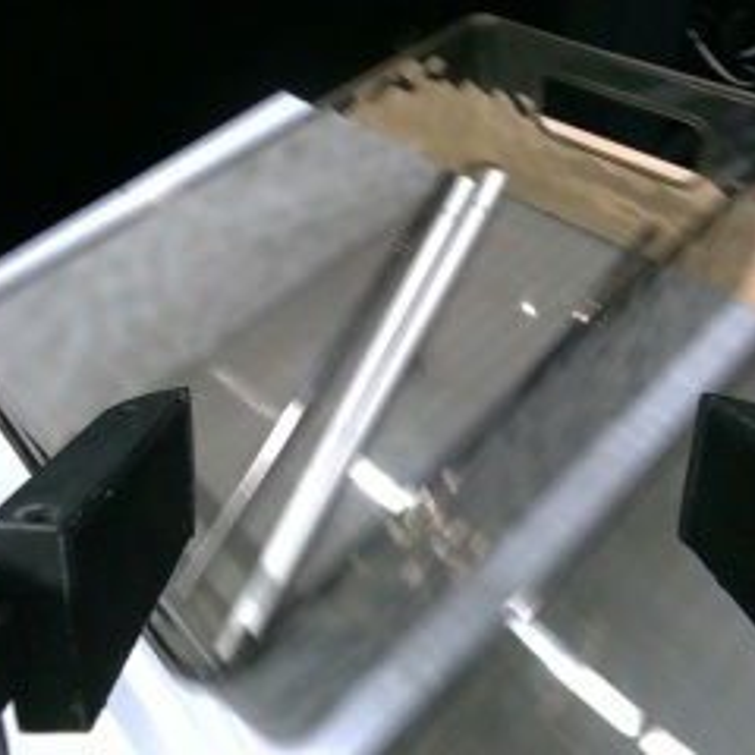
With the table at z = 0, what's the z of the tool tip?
About 12 centimetres
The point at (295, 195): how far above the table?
About 4 centimetres
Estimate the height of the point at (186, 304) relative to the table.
About 3 centimetres
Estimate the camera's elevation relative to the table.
About 22 centimetres
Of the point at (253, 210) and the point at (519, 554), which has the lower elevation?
The point at (519, 554)
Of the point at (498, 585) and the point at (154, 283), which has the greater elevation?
The point at (154, 283)
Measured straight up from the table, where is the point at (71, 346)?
About 4 centimetres
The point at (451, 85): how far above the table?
About 5 centimetres
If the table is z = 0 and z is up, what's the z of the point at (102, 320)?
About 4 centimetres
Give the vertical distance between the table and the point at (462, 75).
About 5 centimetres
